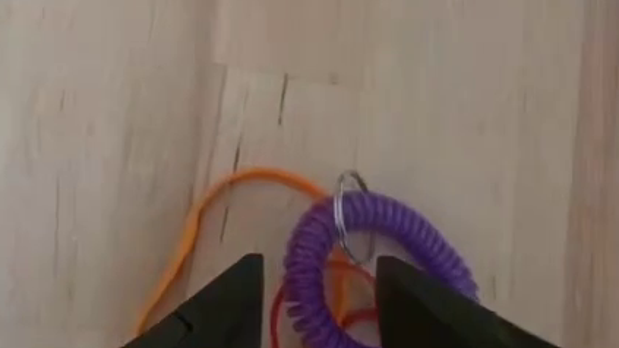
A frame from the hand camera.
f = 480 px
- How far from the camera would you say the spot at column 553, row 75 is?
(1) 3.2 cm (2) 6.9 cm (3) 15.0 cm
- 3
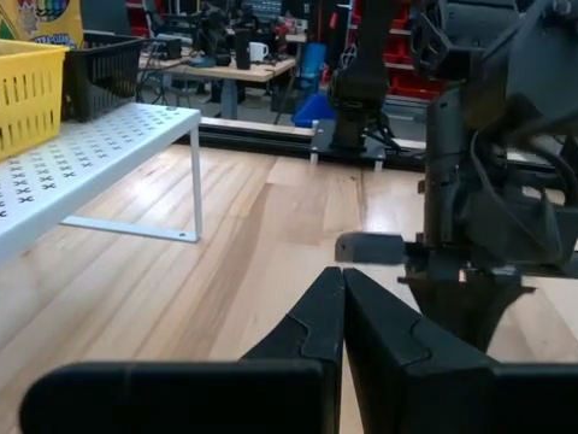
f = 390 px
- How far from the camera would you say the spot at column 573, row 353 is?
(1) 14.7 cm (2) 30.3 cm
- 2
